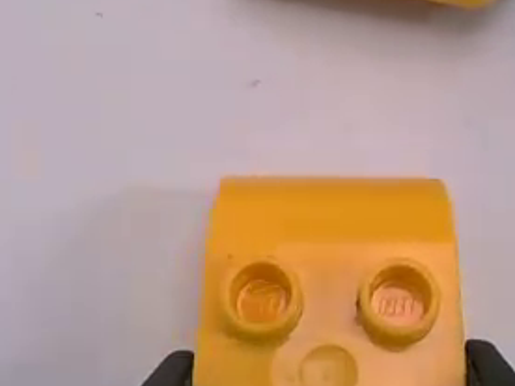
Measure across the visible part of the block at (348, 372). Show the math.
True size ≈ 3.1 cm
Edge pixels: (194, 372), (463, 372)
Size in the image = 463 - 194 = 269 px
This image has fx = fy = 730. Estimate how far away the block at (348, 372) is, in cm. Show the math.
Distance = focal length × true size / size in the image = 730 × 3.1 / 269 = 8.4 cm
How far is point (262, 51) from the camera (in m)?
0.138
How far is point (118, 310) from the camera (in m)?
0.115
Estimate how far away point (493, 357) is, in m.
0.086
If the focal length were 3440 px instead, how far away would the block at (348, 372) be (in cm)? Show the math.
Distance = focal length × true size / size in the image = 3440 × 3.1 / 269 = 39.6 cm
